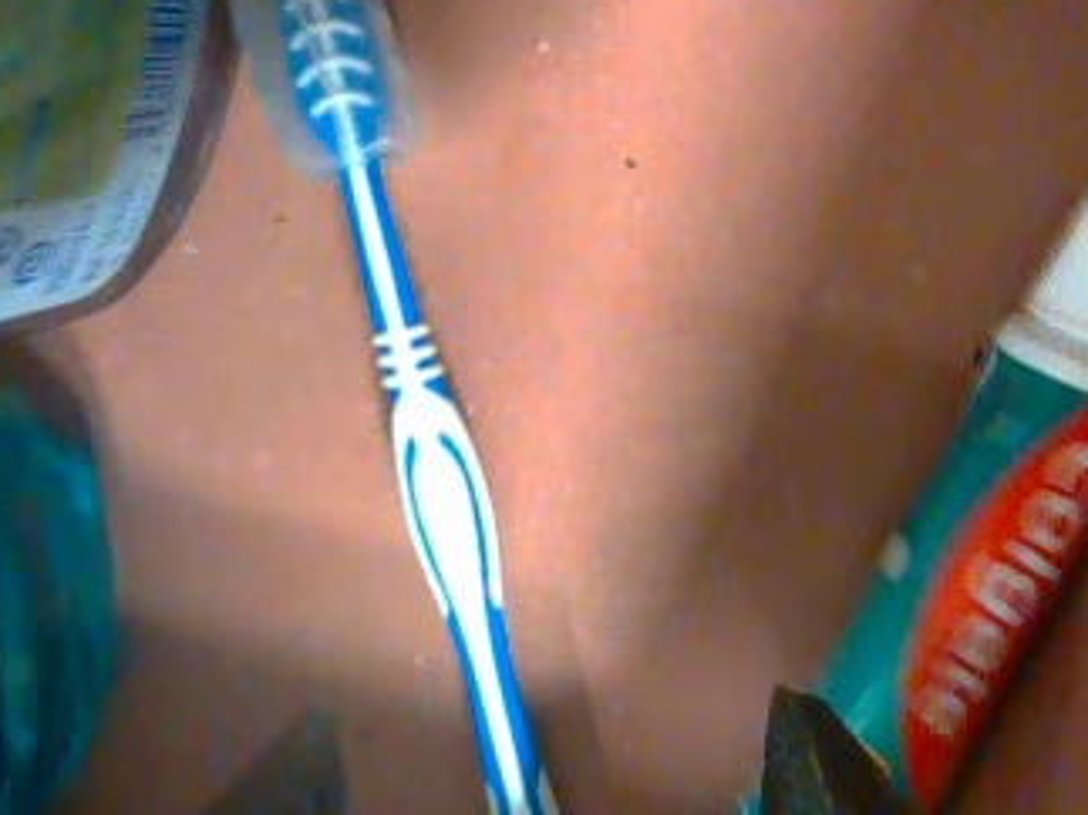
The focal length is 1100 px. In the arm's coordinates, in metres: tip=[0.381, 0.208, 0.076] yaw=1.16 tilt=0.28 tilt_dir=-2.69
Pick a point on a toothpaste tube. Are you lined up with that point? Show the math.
Toothpaste tube: at (981, 553)
Where the gripper would land: (626, 461)
Error right in the picture ~ 0.050 m
Error up in the picture ~ -0.002 m
Picture right, in the arm's axes = (cos(yaw), sin(yaw)) = (cos(1.16), sin(1.16)) = (0.399, 0.917)
Picture up, in the arm's axes = (-sin(yaw), cos(yaw)) = (-0.917, 0.399)
Move = error right * picture right + error up * picture up = 0.050 * (0.399, 0.917) + (-0.002) * (-0.917, 0.399) = (0.022, 0.045) m
Goal = tip + move = (0.381, 0.208) + (0.022, 0.045) = (0.403, 0.253) m
Length of the move = sqrt(0.022**2 + 0.045**2) = 0.050 m
Lined up (within 0.02 m)? 0.050 >= 0.02, so no
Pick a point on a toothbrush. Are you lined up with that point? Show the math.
Toothbrush: at (314, 35)
Where the gripper would land: (626, 461)
Error right in the picture ~ -0.041 m
Error up in the picture ~ 0.064 m
Picture right, in the arm's axes = (cos(yaw), sin(yaw)) = (cos(1.16), sin(1.16)) = (0.399, 0.917)
Picture up, in the arm's axes = (-sin(yaw), cos(yaw)) = (-0.917, 0.399)
Move = error right * picture right + error up * picture up = -0.041 * (0.399, 0.917) + 0.064 * (-0.917, 0.399) = (-0.075, -0.012) m
Goal = tip + move = (0.381, 0.208) + (-0.075, -0.012) = (0.306, 0.196) m
Length of the move = sqrt((-0.075)**2 + (-0.012)**2) = 0.076 m
Lined up (within 0.02 m)? 0.076 >= 0.02, so no
